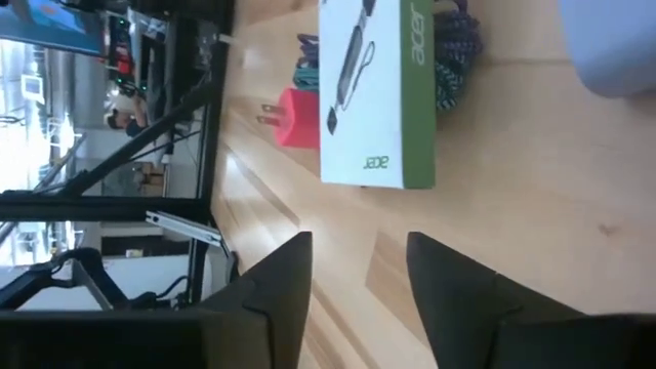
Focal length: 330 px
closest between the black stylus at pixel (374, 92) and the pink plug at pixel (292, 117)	The black stylus.
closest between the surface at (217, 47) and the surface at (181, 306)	The surface at (217, 47).
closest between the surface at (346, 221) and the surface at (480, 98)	The surface at (480, 98).
